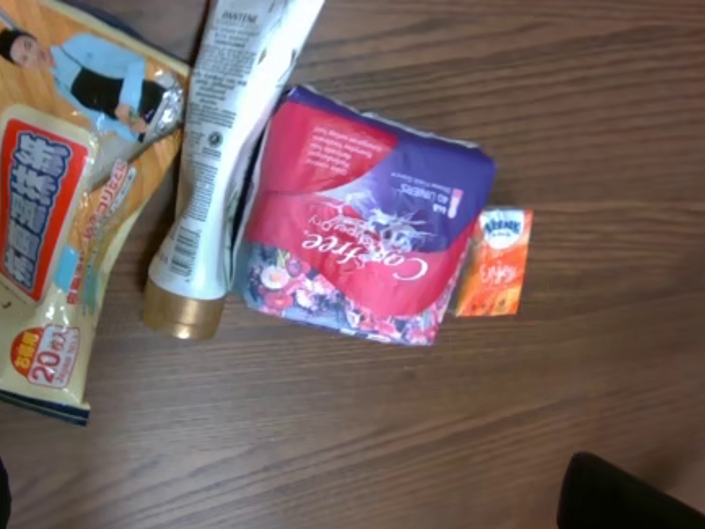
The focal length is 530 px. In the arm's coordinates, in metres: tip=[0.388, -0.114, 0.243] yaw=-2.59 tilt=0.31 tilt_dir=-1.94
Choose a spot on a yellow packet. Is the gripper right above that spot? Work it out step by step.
Yellow packet: at (51, 135)
Spot straight below the gripper: (181, 259)
Offset right in the picture ≈ -0.061 m
Offset up in the picture ≈ 0.062 m
Picture right, in the arm's axes = (cos(yaw), sin(yaw)) = (cos(-2.59), sin(-2.59)) = (-0.852, -0.524)
Picture up, in the arm's axes = (-sin(yaw), cos(yaw)) = (0.524, -0.852)
Move = offset right × picture right + offset up × picture up = -0.061 × (-0.852, -0.524) + 0.062 × (0.524, -0.852) = (0.084, -0.021) m
Goal = tip + move = (0.388, -0.114) + (0.084, -0.021) = (0.472, -0.135) m
Length of the move = √(0.084² + (-0.021)²) = 0.087 m
Lined up (within 0.02 m)? 0.087 ≥ 0.02, so no
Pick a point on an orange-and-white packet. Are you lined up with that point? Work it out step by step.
Orange-and-white packet: at (492, 282)
Spot straight below the gripper: (181, 259)
Offset right in the picture ≈ 0.204 m
Offset up in the picture ≈ -0.026 m
Picture right, in the arm's axes = (cos(yaw), sin(yaw)) = (cos(-2.59), sin(-2.59)) = (-0.852, -0.524)
Picture up, in the arm's axes = (-sin(yaw), cos(yaw)) = (0.524, -0.852)
Move = offset right × picture right + offset up × picture up = 0.204 × (-0.852, -0.524) + (-0.026) × (0.524, -0.852) = (-0.187, -0.085) m
Goal = tip + move = (0.388, -0.114) + (-0.187, -0.085) = (0.201, -0.199) m
Length of the move = √((-0.187)² + (-0.085)²) = 0.205 m
Lined up (within 0.02 m)? 0.205 ≥ 0.02, so no
